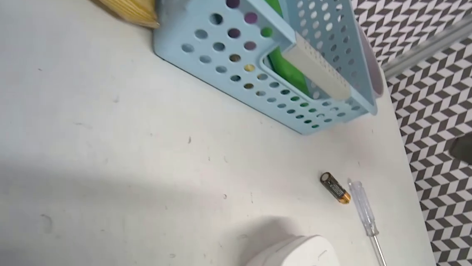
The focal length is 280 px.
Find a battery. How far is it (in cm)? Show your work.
Location: (334, 188)
Opposite edges: (321, 173), (348, 203)
Size in the image = √((348 − 321)² + (203 − 173)²) = 40 px
Actual size ≈ 5.5 cm
Depth = focal length × actual size ÷ size in the image = 280 × 5.5 ÷ 40 = 38.5 cm
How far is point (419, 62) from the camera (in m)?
0.747
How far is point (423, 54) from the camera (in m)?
0.730
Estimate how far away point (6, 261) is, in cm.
11.9
